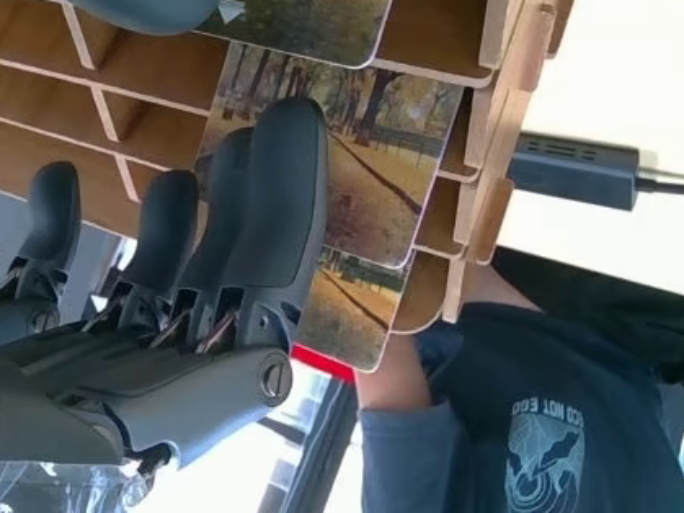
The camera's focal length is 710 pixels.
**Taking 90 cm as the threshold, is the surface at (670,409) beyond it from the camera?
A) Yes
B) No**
B

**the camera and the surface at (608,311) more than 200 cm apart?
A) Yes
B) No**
B

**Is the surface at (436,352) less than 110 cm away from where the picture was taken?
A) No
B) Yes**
B

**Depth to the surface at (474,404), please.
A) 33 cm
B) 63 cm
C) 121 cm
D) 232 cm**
B

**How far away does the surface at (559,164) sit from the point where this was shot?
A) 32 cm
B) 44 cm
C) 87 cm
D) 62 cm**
A

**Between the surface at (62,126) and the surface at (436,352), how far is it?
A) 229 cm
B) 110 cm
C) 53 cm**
C

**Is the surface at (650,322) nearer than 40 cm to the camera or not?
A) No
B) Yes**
A

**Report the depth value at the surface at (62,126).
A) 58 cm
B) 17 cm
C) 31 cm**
B

